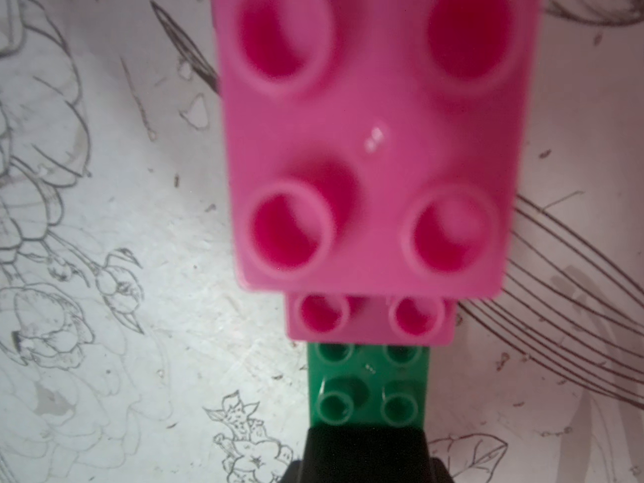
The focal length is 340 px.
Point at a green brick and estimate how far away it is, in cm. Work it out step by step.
Pixel: (368, 380)
Edge pixels: (309, 384), (425, 387)
Apparent size = √((425 − 309)² + (387 − 384)²) = 116 px
Real size ≈ 3.0 cm
Distance = focal length × real size ÷ apparent size = 340 × 3.0 ÷ 116 = 8.8 cm
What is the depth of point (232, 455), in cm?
11.9
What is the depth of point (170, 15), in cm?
8.2
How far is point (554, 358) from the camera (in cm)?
10.6
